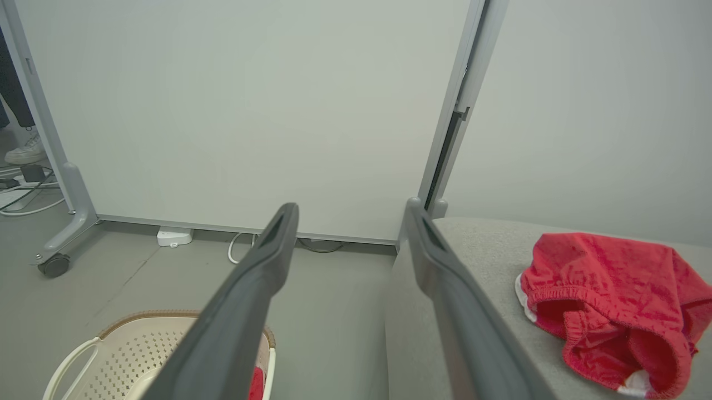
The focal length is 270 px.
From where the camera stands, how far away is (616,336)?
240 mm

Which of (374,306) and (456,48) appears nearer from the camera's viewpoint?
(456,48)

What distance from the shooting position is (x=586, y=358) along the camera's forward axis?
0.803ft

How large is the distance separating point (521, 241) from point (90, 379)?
716 mm

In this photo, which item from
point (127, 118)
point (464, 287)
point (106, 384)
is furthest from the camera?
point (127, 118)

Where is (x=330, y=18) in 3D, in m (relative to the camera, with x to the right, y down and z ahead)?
(-0.047, -0.369, 0.549)

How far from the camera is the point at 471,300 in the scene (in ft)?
0.222

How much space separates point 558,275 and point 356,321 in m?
0.501

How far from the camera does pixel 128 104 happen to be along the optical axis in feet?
2.055

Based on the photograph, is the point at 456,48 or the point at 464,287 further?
the point at 456,48

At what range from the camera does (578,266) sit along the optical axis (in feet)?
0.878

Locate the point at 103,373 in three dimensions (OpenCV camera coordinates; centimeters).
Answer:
(-41.0, 28.8, 41.9)

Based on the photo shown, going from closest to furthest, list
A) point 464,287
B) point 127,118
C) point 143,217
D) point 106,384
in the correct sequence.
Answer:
point 464,287, point 106,384, point 127,118, point 143,217

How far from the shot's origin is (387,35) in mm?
566

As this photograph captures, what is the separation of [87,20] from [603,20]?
3.578 ft

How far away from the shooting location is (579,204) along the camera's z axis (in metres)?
0.776

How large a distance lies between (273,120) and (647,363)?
2.324 ft

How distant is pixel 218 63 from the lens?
0.587 meters

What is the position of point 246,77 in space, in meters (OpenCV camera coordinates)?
(-0.241, -0.271, 0.603)

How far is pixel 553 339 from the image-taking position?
275 mm

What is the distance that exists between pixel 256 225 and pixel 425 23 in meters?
0.673

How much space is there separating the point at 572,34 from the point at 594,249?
1.750ft

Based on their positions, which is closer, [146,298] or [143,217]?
[146,298]
